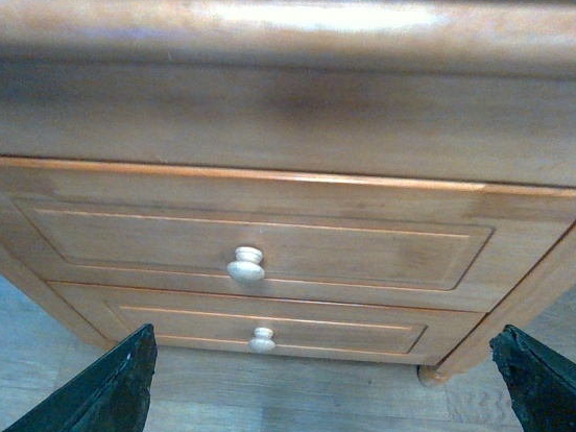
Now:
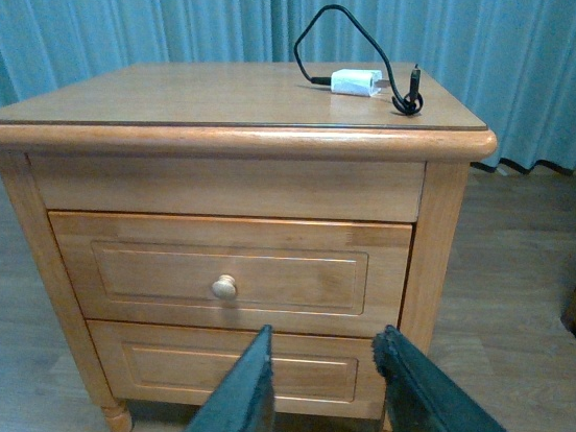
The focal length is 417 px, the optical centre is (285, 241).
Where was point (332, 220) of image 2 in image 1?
[446, 178]
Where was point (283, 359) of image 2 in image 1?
[327, 322]
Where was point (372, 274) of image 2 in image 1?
[489, 252]
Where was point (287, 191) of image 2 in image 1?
[372, 133]
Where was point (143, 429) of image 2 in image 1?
hidden
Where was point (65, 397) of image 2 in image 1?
hidden
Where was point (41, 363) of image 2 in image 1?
hidden
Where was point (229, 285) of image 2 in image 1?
[254, 268]
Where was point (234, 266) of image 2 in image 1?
[260, 236]
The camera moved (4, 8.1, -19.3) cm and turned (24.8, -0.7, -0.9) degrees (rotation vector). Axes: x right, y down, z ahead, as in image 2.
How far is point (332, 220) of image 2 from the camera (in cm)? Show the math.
In image 1: (446, 178)
Lens distortion: small
Without the rotation = (446, 178) rotated by (-24.8, 0.7, 0.9) degrees = (457, 365)
Disparity in y = 365 - 220 = 145 px
Pixels from centre = 365 - 241 = 124 px
Depth = (focal length * move down - pixels from centre * move ahead) / disparity = (417 * 8.1 - 124 * (-19.3)) / 145 = (3377.7 - (-2393.2)) / 145 = 5770.9 / 145 = 39.8 cm
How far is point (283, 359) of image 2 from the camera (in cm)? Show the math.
In image 1: (327, 322)
Lens distortion: small
Without the rotation = (327, 322) rotated by (-24.8, 0.7, 0.9) degrees = (338, 543)
Disparity in y = 543 - 359 = 184 px
Pixels from centre = 543 - 241 = 302 px
Depth = (focal length * move down - pixels from centre * move ahead) / disparity = (417 * 8.1 - 302 * (-19.3)) / 184 = (3377.7 - (-5828.6)) / 184 = 9206.3 / 184 = 50.0 cm
